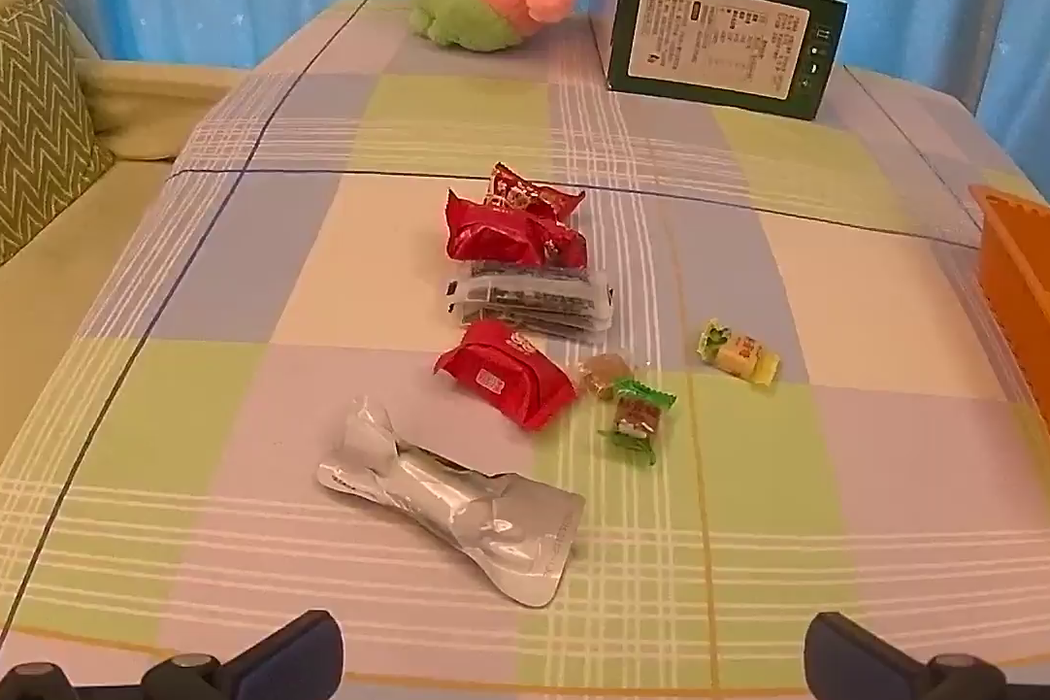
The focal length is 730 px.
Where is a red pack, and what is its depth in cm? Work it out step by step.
Pixel: (504, 373)
Edges: (461, 341), (564, 409)
Size in pixels = sqrt((564 - 461)**2 + (409 - 341)**2) = 123 px
Real size ~ 5.9 cm
Distance from the camera = focal length * real size / size in pixels = 730 * 5.9 / 123 = 35.0 cm
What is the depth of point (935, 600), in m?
0.313
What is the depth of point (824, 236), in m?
0.496
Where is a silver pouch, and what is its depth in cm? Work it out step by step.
Pixel: (454, 497)
Edges: (330, 450), (569, 559)
Size in pixels = sqrt((569 - 330)**2 + (559 - 450)**2) = 263 px
Real size ~ 11.5 cm
Distance from the camera = focal length * real size / size in pixels = 730 * 11.5 / 263 = 31.9 cm
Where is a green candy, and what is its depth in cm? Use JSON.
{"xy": [639, 418], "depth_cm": 34.2}
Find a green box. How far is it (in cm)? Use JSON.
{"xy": [719, 37], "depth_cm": 56.6}
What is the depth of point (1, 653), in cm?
23.0
